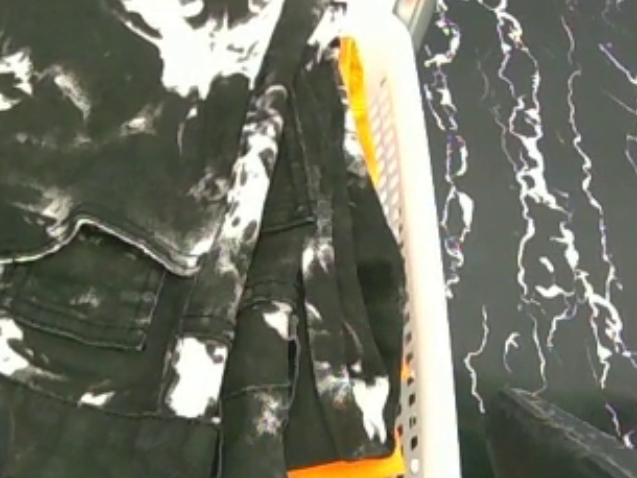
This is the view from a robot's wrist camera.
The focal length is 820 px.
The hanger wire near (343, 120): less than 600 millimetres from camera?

I don't see the hanger wire anywhere in the frame.

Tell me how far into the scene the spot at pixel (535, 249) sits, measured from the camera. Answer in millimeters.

Maybe 544 millimetres.

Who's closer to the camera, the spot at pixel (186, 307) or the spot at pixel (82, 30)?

It's the spot at pixel (186, 307).

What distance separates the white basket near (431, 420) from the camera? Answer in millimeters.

348 millimetres or so.

